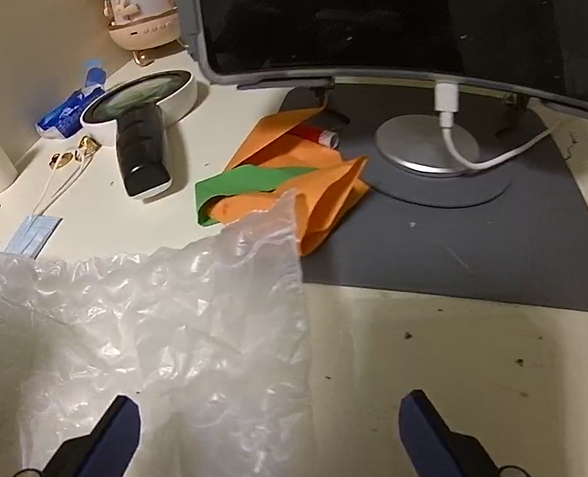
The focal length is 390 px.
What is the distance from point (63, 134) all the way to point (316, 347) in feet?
1.073

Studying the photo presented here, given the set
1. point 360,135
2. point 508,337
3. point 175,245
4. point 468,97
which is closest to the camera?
point 508,337

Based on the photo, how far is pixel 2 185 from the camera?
284mm

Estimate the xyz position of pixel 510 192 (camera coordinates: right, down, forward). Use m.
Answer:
(0.124, -0.031, 0.197)

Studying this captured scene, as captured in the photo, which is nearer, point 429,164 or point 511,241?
point 511,241

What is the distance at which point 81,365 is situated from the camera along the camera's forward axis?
0.150 metres

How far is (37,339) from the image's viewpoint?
0.157 m

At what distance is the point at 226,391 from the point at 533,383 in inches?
4.81

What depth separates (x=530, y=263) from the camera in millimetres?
163

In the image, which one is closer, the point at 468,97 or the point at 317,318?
the point at 317,318

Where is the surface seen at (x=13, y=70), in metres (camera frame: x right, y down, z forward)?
(-0.281, -0.191, 0.297)

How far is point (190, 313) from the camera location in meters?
0.156

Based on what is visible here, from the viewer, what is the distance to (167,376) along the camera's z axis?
5.53 inches

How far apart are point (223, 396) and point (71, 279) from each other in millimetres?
109

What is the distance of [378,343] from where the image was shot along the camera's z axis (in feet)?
0.482

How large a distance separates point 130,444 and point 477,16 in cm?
20.6

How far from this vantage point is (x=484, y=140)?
22.4 centimetres

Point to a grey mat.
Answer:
(493, 257)
